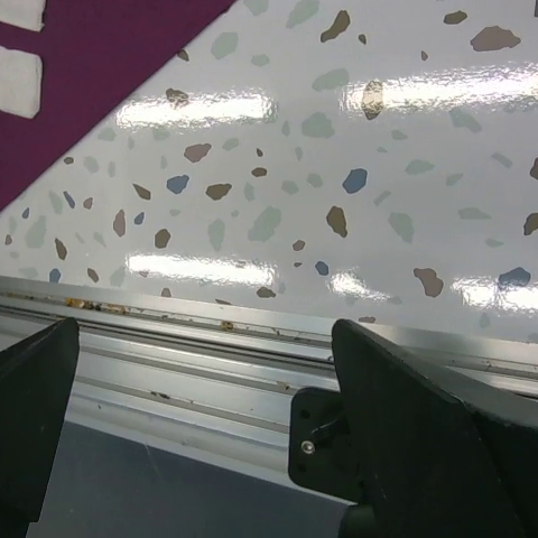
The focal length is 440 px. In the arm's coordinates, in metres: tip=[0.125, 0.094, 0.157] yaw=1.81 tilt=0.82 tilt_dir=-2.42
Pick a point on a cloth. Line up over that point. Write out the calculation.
Cloth: at (9, 81)
Where the gripper would land: (312, 268)
Error right in the picture ~ -0.252 m
Error up in the picture ~ 0.140 m
Picture right, in the arm's axes = (cos(yaw), sin(yaw)) = (cos(1.81), sin(1.81)) = (-0.237, 0.972)
Picture up, in the arm's axes = (-sin(yaw), cos(yaw)) = (-0.972, -0.237)
Move = error right * picture right + error up * picture up = -0.252 * (-0.237, 0.972) + 0.140 * (-0.972, -0.237) = (-0.076, -0.278) m
Target = tip + move = (0.125, 0.094) + (-0.076, -0.278) = (0.049, -0.184) m
Length of the move = sqrt((-0.076)**2 + (-0.278)**2) = 0.288 m
Lined up already (within 0.02 m)? 0.288 >= 0.02, so no
